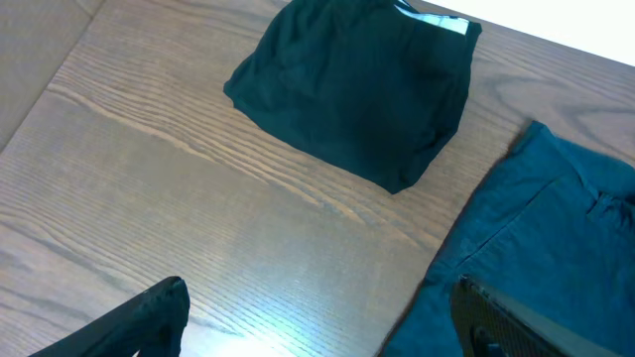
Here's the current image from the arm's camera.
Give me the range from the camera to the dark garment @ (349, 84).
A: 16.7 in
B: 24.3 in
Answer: A
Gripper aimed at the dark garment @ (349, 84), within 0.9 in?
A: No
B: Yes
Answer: A
